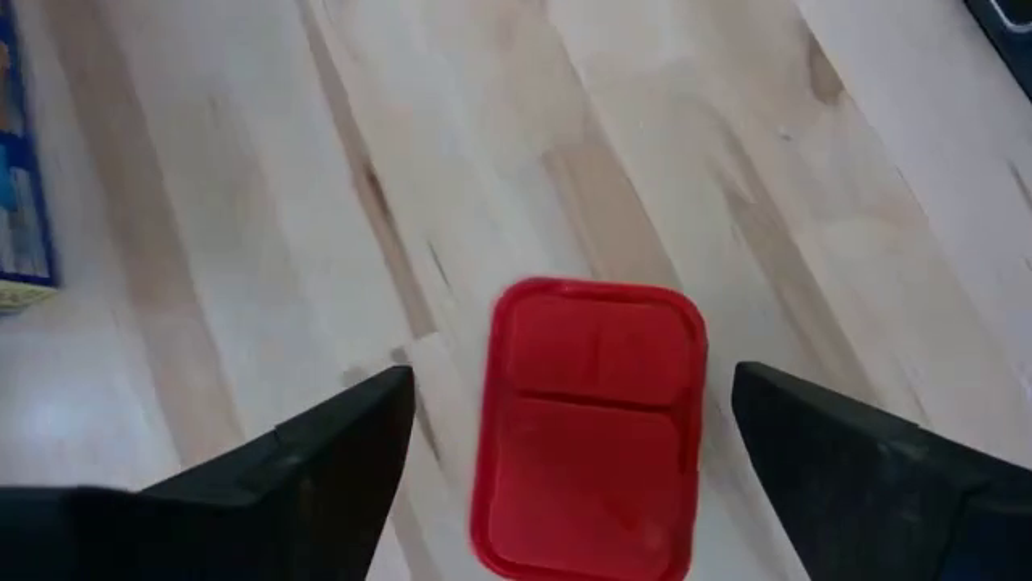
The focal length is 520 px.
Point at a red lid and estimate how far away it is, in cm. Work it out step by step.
Pixel: (586, 494)
Endpoints: (482, 425), (699, 441)
Apparent size = √((699 - 482)² + (441 - 425)²) = 218 px
Real size ≈ 4.7 cm
Depth = focal length · real size / apparent size = 520 · 4.7 / 218 = 11.2 cm
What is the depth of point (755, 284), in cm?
19.1
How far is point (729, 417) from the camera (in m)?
0.19
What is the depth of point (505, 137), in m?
0.21
